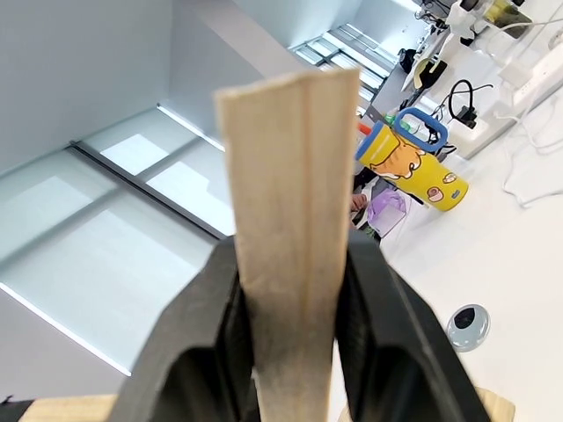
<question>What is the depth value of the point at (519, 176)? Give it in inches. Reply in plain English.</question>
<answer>Looking through the camera, the point at (519, 176) is about 14.7in away.</answer>
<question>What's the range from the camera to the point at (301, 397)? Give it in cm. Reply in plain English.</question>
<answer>The camera is separated from the point at (301, 397) by 8.2cm.</answer>
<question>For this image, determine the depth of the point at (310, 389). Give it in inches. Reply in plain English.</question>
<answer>The distance between the lens and the point at (310, 389) is 3.2in.</answer>
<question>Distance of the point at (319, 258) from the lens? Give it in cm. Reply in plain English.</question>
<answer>The distance between the lens and the point at (319, 258) is 6.0cm.</answer>
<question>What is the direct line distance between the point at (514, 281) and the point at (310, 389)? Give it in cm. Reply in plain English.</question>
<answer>From the point at (514, 281) to the point at (310, 389) it is 31.0cm.</answer>
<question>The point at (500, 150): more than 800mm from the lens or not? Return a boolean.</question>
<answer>False</answer>
